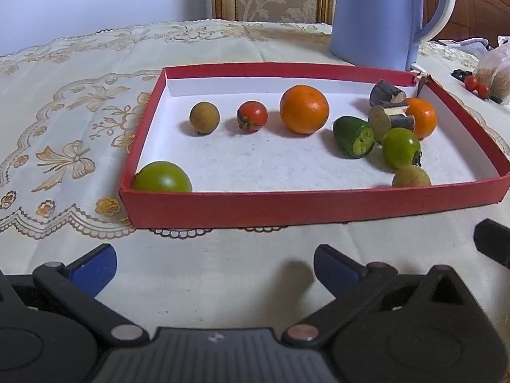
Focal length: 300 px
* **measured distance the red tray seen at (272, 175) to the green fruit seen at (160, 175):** 8.5 centimeters
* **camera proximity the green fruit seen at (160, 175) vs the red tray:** the green fruit
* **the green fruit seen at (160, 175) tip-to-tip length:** 3.2 centimeters
